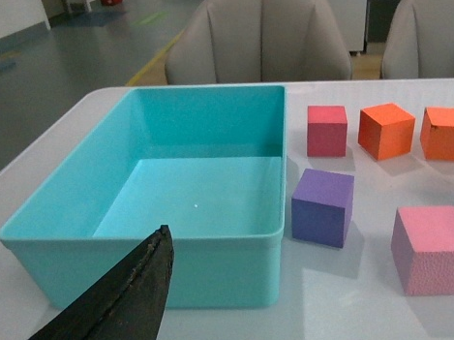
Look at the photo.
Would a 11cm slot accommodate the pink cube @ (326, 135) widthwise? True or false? True.
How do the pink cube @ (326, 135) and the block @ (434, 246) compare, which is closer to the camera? block
